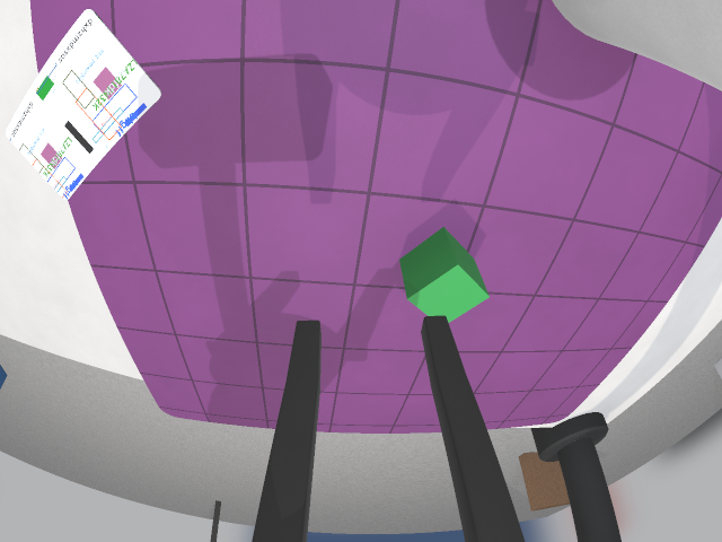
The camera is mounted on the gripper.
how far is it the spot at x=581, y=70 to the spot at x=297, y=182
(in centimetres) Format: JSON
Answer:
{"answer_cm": 13.5}
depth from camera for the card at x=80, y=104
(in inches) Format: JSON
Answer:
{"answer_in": 4.8}
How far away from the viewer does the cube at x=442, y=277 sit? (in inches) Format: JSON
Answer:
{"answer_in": 6.3}
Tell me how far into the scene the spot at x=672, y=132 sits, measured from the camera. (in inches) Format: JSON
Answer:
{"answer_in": 5.6}
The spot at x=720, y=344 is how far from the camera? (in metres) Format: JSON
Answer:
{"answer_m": 1.582}
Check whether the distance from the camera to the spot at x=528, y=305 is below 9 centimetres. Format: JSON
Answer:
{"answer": false}
